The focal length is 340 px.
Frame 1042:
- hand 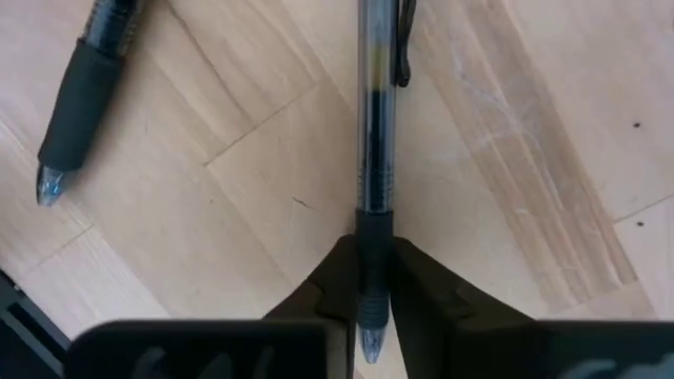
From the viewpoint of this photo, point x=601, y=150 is 0.10 metres away.
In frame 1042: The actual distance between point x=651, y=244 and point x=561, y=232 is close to 0.03 metres.
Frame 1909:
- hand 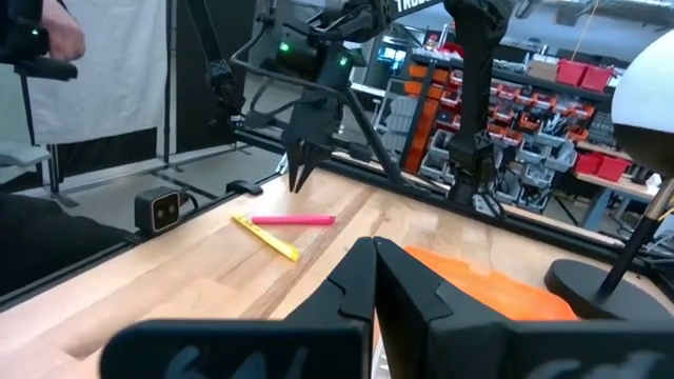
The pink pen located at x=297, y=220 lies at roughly 0.53 metres from the camera.
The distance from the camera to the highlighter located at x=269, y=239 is 0.46 metres.
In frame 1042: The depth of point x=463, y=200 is 0.10 metres.
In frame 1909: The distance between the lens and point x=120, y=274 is 0.35 metres.
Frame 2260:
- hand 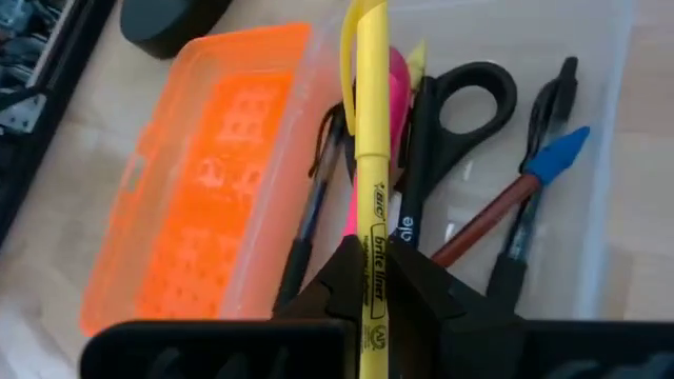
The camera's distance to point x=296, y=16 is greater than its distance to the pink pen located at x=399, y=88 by 0.10 metres.
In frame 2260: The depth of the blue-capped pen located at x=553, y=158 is 0.12 metres.
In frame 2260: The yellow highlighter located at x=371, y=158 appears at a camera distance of 0.10 metres.
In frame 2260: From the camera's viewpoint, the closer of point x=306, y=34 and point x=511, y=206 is point x=511, y=206.
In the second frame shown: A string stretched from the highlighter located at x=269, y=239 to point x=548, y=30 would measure 4.22 metres.
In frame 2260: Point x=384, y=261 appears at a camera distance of 0.10 metres.
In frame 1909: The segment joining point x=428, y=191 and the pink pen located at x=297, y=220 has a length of 0.33 metres.
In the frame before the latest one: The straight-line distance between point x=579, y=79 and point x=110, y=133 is 2.60 metres.
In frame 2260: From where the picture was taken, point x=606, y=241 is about 0.12 metres away.
